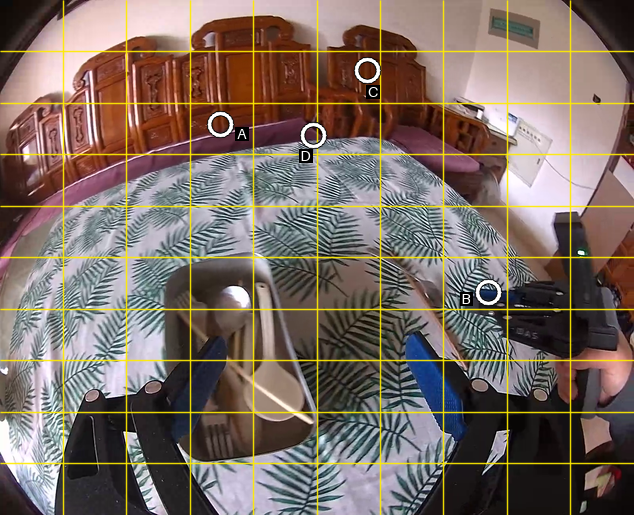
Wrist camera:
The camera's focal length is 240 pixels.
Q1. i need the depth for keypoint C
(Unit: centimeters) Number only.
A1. 104

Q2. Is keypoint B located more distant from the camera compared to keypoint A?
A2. No

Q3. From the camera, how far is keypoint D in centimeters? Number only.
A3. 96

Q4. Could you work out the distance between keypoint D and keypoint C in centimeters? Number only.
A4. 64

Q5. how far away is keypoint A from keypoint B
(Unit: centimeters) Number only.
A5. 128

